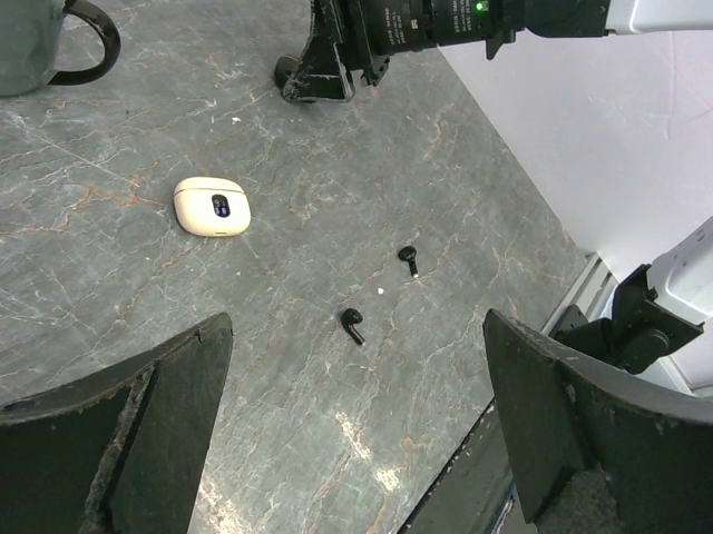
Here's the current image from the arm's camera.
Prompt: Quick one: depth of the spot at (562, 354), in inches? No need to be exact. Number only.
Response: 4

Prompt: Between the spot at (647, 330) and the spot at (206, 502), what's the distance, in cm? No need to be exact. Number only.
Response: 42

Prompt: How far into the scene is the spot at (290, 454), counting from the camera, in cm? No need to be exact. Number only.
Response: 29

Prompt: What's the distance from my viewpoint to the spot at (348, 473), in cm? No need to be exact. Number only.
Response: 30

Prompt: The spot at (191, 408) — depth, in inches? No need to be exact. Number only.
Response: 4

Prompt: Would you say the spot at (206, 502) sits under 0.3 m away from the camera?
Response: yep

